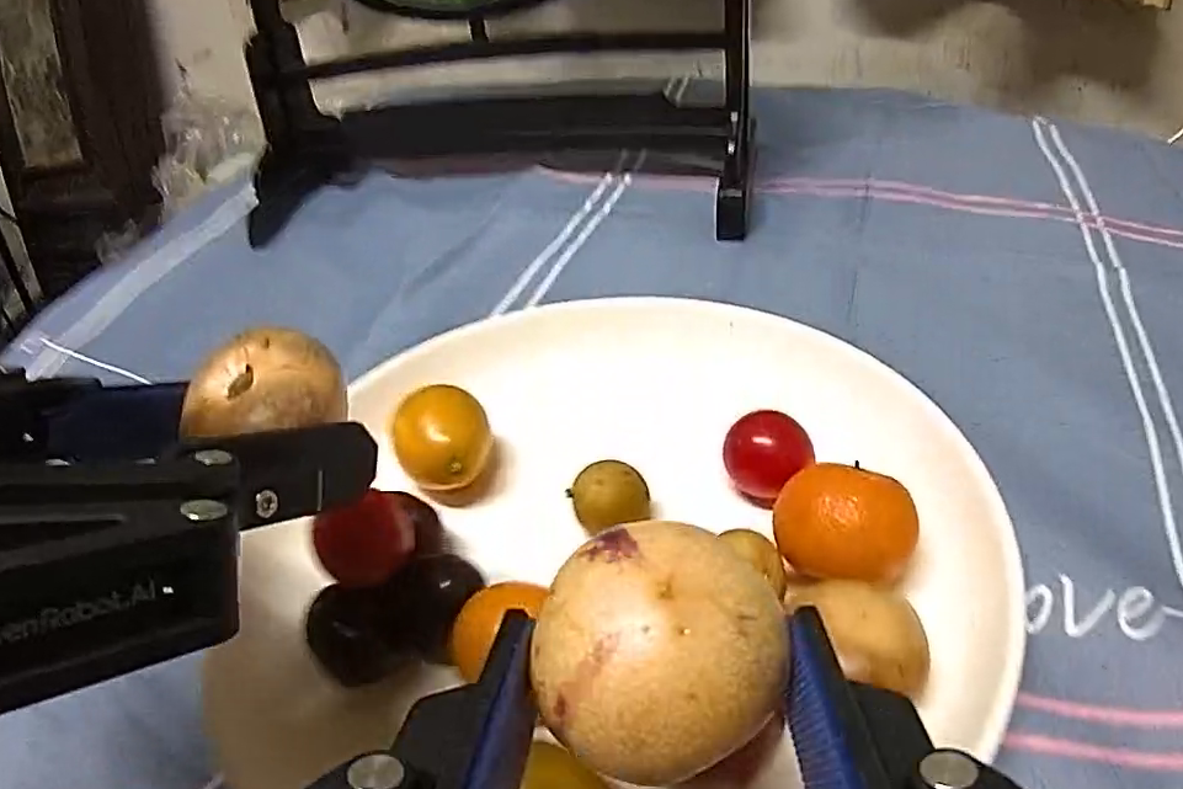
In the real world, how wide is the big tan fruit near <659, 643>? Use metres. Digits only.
0.038
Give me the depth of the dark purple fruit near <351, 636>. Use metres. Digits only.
0.205
